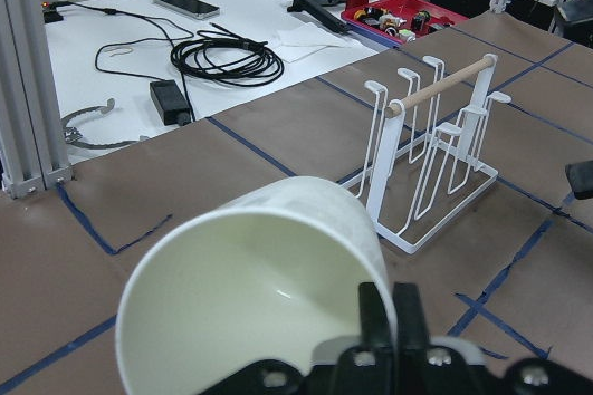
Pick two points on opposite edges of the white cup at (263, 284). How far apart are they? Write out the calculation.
True size ≈ 8.2 cm
Edges: (117, 321), (380, 255)
Apparent size = √((380 - 117)² + (321 - 255)²) = 271 px
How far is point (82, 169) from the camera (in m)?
0.671
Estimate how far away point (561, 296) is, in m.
0.586
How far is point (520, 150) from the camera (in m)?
0.847
